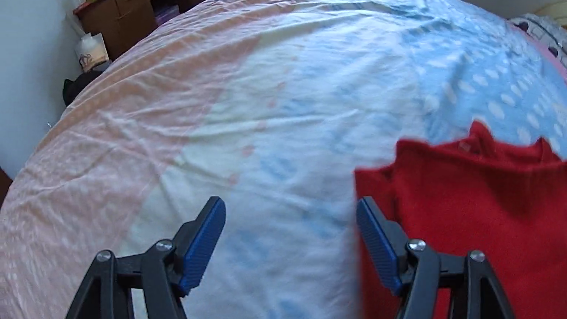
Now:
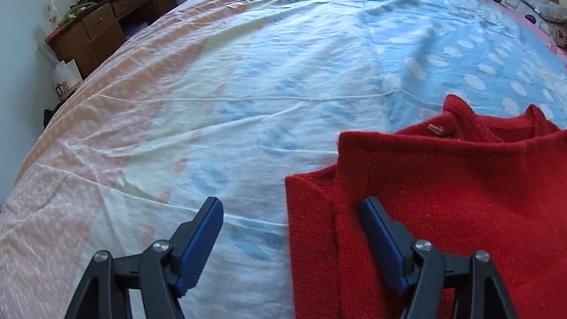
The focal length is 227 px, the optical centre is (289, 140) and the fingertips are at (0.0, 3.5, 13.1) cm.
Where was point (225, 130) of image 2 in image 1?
[290, 125]
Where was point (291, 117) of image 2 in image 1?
[349, 121]
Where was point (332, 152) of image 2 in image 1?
[385, 155]
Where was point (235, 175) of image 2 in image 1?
[303, 166]
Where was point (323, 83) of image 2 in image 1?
[374, 95]
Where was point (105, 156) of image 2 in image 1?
[159, 133]
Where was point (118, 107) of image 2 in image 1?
[170, 87]
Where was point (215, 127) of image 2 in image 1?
[280, 121]
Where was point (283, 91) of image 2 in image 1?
[339, 97]
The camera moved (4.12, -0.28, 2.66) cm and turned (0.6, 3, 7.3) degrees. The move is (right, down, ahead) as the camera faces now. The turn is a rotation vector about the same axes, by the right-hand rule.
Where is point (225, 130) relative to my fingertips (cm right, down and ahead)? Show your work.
Same point in image 1: (290, 125)
Lens distortion: small
Corrected for the turn = (290, 125) rotated by (-0.6, -3, -7.3) degrees = (276, 128)
Shift in x = 276 - 225 = 51 px
Pixels from centre = 276 - 289 = -13 px
Depth = (focal length * move right - pixels from centre * move ahead) / shift = (227 * 4.12 - (-13) * 2.66) / 51 = (935.24 - (-34.58)) / 51 = 969.82 / 51 = 19.0 cm
Right of the camera ≈ -5.5 cm
Down from the camera ≈ -0.9 cm
Offset = (right, down, depth) - fingertips = (-5.5, -0.9, 19.0) - (0.0, 3.5, 13.1) = (-5.5, -4.4, 5.9) cm
If I closed now, would that point be between the fingertips? no
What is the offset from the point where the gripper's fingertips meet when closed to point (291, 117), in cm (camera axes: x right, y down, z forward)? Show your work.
Same point in image 1: (349, 121)
Lens distortion: small
Corrected for the turn = (349, 121) rotated by (-0.6, -3, -7.3) degrees = (334, 117)
Shift in x = 334 - 291 = 43 px
Pixels from centre = 334 - 289 = 45 px
Depth = (focal length * move right - pixels from centre * move ahead) / shift = (227 * 4.12 - 45 * 2.66) / 43 = (935.24 - 119.7) / 43 = 815.54 / 43 = 19.0 cm
Right of the camera = (x - centre x) * depth / focal length = (291 - 289) * 19.0 / 227 = 0.2 cm
Down from the camera = (y - centre y) * depth / focal length = (117 - 140) * 19.0 / 227 = -1.9 cm
Offset = (right, down, depth) - fingertips = (0.2, -1.9, 19.0) - (0.0, 3.5, 13.1) = (0.2, -5.4, 5.9) cm
If I closed now, would that point be between the fingertips? no
